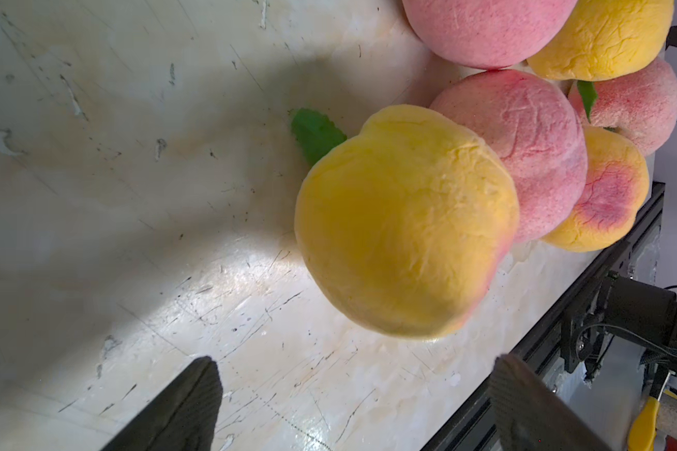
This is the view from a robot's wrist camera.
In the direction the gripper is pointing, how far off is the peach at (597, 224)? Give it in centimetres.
Roughly 10.8 centimetres ahead of the tips.
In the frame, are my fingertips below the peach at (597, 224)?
Yes.
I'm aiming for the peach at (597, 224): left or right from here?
Right, judging by the image.
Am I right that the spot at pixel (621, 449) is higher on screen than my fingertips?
No.
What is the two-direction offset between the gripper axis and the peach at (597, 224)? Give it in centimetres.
Shift 14.5 centimetres right and 2.4 centimetres down.
